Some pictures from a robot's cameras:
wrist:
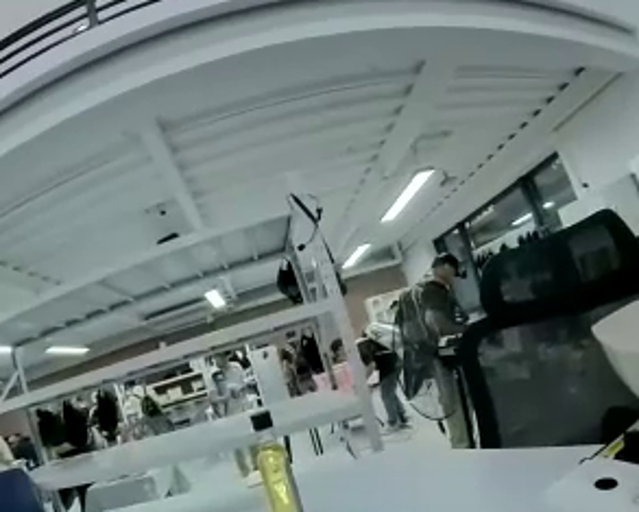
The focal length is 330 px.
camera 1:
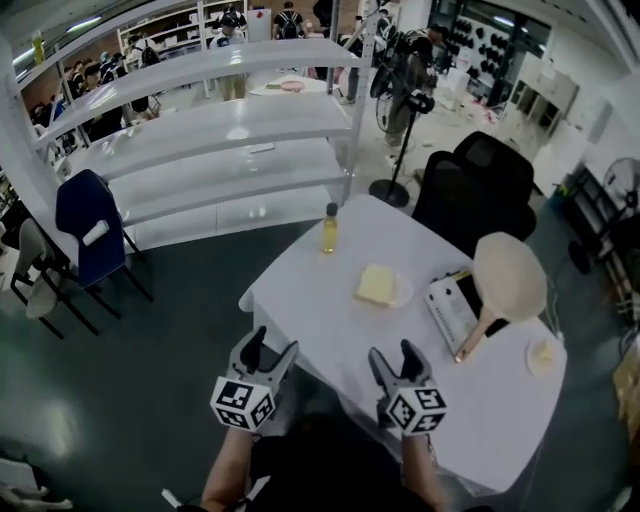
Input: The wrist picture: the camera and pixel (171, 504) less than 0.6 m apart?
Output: No
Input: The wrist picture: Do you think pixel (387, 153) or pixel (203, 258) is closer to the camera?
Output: Pixel (203, 258) sits closer.
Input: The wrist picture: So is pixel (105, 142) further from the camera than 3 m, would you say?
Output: No
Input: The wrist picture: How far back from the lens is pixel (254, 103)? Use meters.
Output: Pixel (254, 103) sits about 2.22 m away.
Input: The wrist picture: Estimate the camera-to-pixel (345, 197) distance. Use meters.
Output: The depth is 4.35 m.
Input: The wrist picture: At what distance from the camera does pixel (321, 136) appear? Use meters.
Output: It's roughly 2.89 m from the lens.
